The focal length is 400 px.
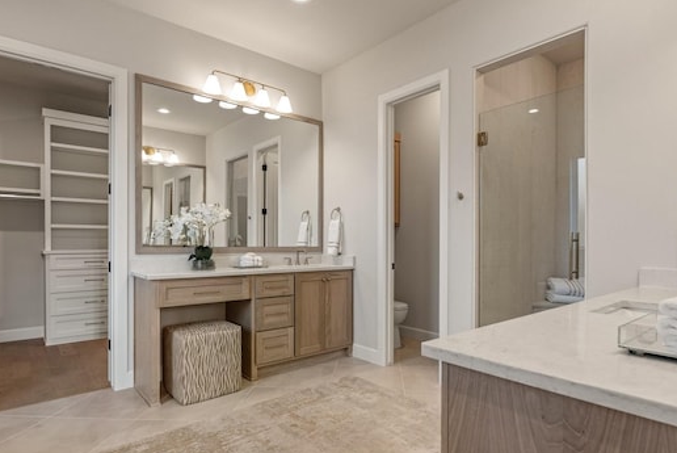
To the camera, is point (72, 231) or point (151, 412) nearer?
point (151, 412)

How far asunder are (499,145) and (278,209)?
1.97 meters

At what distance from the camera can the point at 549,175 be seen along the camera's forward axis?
3.47 metres

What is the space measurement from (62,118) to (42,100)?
0.36 meters

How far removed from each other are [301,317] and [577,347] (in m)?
2.63

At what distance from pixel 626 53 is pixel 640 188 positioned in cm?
69

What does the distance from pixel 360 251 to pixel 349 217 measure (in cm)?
34

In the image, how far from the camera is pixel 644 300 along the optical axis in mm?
1546

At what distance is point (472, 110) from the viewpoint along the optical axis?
276 centimetres

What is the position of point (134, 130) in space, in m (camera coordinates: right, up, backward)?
(-1.47, 0.69, -3.01)

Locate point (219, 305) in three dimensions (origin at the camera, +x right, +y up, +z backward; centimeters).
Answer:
(-97, -65, -333)

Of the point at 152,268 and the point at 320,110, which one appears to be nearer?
the point at 152,268

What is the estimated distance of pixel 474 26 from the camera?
277 centimetres

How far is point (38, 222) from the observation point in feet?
14.6

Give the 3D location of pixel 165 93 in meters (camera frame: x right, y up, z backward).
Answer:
(-1.32, 1.01, -3.18)

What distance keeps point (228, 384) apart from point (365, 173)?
2015 millimetres

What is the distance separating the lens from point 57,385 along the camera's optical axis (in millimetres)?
2971

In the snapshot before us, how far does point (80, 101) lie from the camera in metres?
4.68

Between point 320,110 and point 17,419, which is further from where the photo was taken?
point 320,110

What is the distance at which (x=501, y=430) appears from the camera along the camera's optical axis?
0.78 m

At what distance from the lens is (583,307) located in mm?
1380

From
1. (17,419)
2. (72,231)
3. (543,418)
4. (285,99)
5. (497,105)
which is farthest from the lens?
(72,231)

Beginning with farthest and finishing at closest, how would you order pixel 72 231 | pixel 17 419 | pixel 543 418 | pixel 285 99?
1. pixel 72 231
2. pixel 285 99
3. pixel 17 419
4. pixel 543 418
